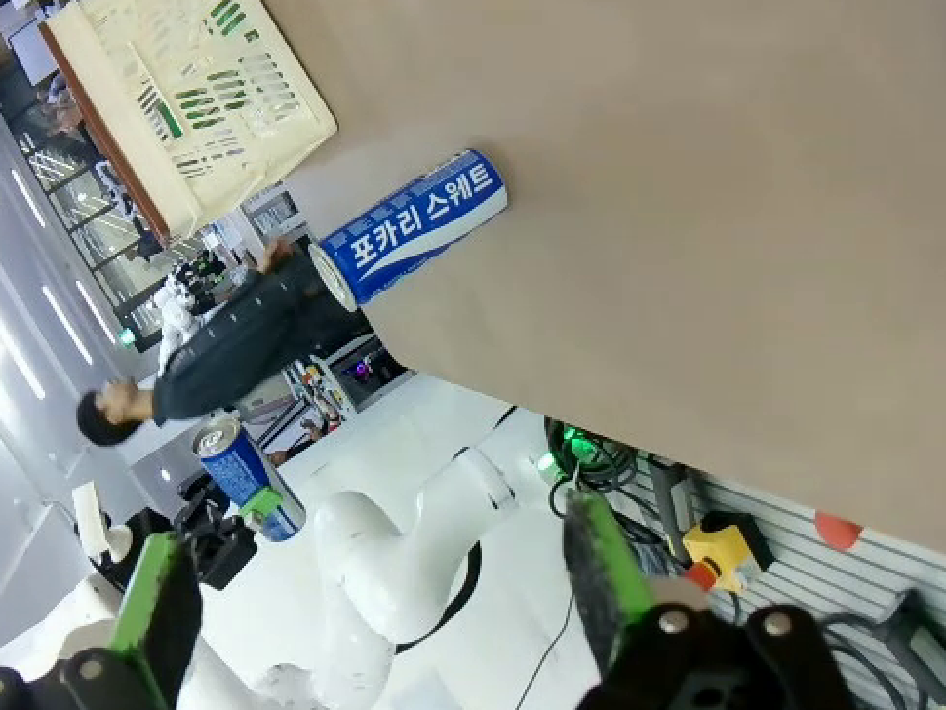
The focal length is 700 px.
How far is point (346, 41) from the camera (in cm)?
55.1
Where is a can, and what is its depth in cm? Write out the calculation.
Position in the image: (447, 203)
Endpoints: (327, 281), (494, 170)
Apparent span = √((494 − 327)² + (281 − 170)²) = 201 px
True span ≈ 13.6 cm
Depth = focal length × true span / apparent span = 700 × 13.6 / 201 = 47.4 cm
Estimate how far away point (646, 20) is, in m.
0.270
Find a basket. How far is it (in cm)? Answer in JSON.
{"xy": [213, 112], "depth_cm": 64.1}
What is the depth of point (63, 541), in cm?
411.0
